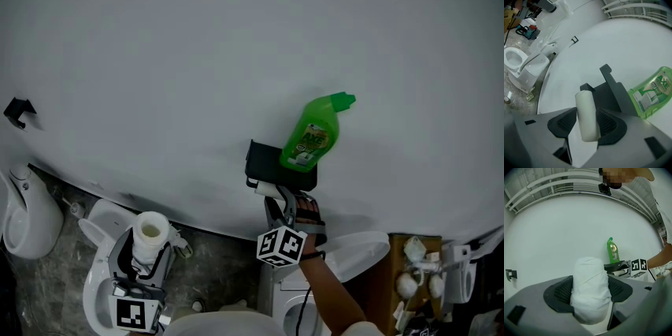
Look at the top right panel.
Question: Please tell me the depth of the old roll @ (586, 115) as seen from the camera. [millimetres] Use a full sentence.
Answer: The z-distance from the camera to the old roll @ (586, 115) is 88mm.

Question: Work out how far the spot at (547, 107) is from the camera's viewpoint. [millimetres] Use a full sentence.
Answer: The depth of the spot at (547, 107) is 355mm.

Question: In the actual world, the old roll @ (586, 115) is how far from the spot at (547, 107) (millimetres)? Use a full sentence.
Answer: A straight line from the old roll @ (586, 115) to the spot at (547, 107) would be 482mm long.

Question: Estimate, in the real 3D scene, the distance from the spot at (590, 120) to the spot at (566, 83). [millimetres] Use a full sentence.
Answer: Measured in 3D, the distance from the spot at (590, 120) to the spot at (566, 83) is 292mm.

Question: Tell me the distance between the camera and the spot at (557, 51). [millimetres] Use a full sentence.
Answer: In this image, the depth of the spot at (557, 51) is roughly 1197mm.

Question: What is the true 3D distance from the spot at (591, 74) to the spot at (557, 51) (millimetres)? Use a full sentence.
Answer: The 3D distance between the spot at (591, 74) and the spot at (557, 51) comes to 1646mm.

